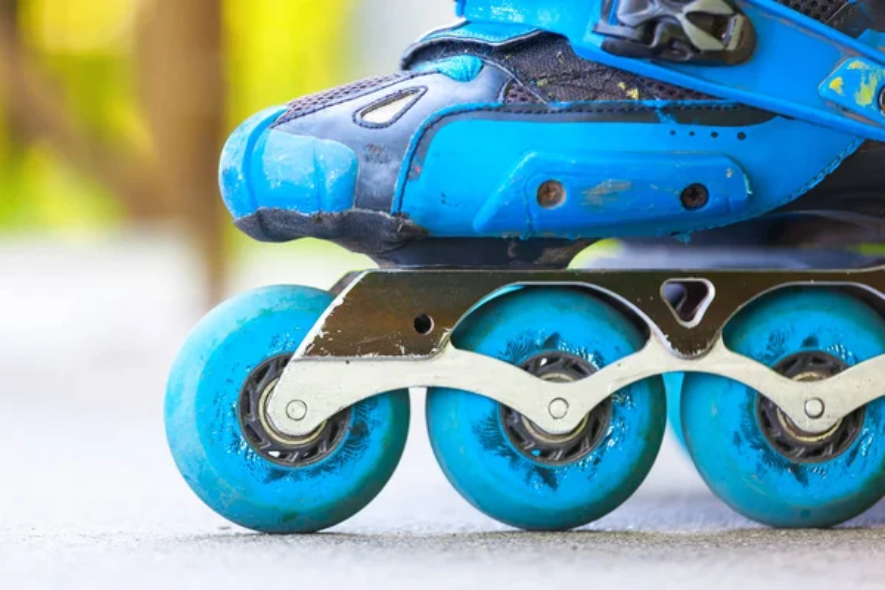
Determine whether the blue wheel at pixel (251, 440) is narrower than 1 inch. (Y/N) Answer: N
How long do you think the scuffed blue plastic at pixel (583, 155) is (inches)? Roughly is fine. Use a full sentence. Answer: End to end, the scuffed blue plastic at pixel (583, 155) spans about 6 inches.
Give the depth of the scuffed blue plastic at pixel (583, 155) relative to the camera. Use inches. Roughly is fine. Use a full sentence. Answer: The scuffed blue plastic at pixel (583, 155) is at a depth of 28 inches.
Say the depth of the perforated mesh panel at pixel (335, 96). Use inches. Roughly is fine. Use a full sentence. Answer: The depth of the perforated mesh panel at pixel (335, 96) is 29 inches.
